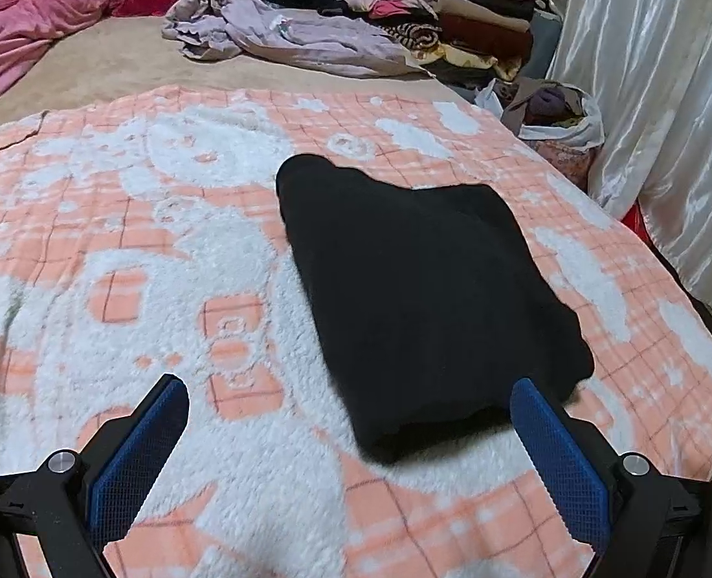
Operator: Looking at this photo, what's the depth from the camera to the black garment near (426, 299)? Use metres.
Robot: About 0.246 metres.
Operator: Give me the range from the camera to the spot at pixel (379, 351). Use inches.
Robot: About 8.7 inches.
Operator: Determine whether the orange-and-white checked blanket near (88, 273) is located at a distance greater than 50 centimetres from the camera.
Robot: No.
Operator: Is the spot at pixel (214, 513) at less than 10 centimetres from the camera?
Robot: No.
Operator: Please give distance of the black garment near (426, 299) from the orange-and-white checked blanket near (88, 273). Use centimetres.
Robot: About 26.3 centimetres.
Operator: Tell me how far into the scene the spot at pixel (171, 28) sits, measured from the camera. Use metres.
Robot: About 0.829 metres.
